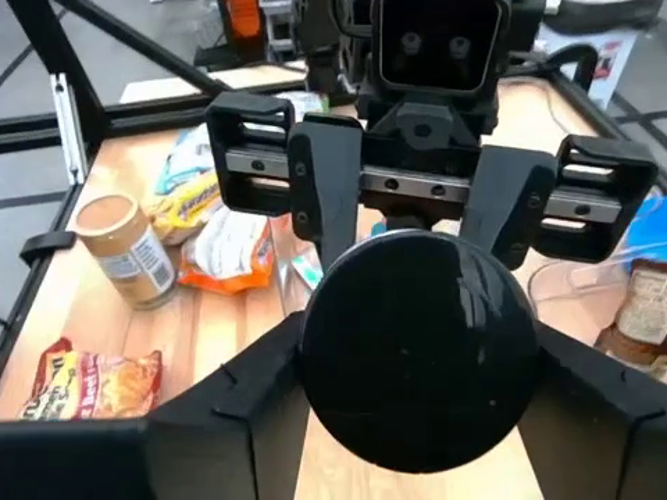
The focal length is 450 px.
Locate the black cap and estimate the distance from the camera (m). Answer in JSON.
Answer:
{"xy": [331, 346], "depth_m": 0.086}

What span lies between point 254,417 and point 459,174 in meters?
0.142

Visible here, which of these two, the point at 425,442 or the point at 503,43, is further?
the point at 503,43

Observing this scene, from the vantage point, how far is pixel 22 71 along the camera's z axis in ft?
9.505

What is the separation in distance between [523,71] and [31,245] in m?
0.752

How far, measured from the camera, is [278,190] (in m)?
0.209

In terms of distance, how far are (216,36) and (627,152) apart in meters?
2.982

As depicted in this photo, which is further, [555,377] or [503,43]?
[503,43]

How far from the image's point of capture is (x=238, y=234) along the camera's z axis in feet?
1.570

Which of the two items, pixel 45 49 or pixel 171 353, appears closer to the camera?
pixel 171 353

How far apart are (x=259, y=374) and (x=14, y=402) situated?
1.510 ft

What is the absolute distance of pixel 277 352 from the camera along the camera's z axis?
0.083 m

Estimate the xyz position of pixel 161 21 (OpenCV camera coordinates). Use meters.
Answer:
(-1.099, -1.469, 2.976)

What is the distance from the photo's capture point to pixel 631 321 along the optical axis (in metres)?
0.329

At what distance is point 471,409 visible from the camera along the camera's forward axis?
0.272ft

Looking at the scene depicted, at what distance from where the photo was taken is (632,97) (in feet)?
7.176

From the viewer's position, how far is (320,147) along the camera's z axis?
17.4cm

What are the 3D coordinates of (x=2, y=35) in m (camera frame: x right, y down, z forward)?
(-2.267, -1.472, 3.241)
